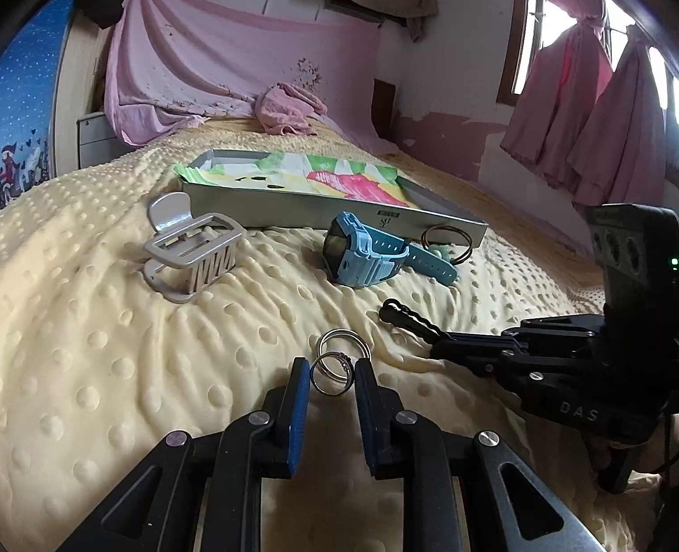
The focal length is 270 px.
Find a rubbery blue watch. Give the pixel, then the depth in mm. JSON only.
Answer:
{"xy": [371, 256], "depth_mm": 169}

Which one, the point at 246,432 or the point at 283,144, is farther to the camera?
the point at 283,144

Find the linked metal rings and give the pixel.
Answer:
(336, 365)

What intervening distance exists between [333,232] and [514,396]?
0.533 ft

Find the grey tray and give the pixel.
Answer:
[336,212]

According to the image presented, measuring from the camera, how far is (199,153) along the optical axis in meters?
0.39

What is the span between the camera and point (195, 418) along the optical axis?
8.0 centimetres

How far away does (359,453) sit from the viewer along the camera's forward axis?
0.09 m

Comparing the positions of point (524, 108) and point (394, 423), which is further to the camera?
point (524, 108)

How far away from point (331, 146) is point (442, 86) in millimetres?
1051

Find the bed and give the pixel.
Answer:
(69, 365)

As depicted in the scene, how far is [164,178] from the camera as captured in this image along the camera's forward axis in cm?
26.3

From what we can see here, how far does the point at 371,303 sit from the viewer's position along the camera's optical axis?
0.568 ft

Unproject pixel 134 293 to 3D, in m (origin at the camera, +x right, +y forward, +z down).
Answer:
(-0.107, 0.114, 0.007)

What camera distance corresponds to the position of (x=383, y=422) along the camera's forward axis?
0.248 feet

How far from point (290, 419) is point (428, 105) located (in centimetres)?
186.0

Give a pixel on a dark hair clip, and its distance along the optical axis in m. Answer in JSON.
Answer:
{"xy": [405, 318], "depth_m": 0.158}

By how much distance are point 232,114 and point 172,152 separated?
87.0cm

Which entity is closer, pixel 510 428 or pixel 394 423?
pixel 394 423

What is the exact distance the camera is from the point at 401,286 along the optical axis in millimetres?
198

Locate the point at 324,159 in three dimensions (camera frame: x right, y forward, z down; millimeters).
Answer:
(-24, 442, -202)

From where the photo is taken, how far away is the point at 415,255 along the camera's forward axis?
220 mm
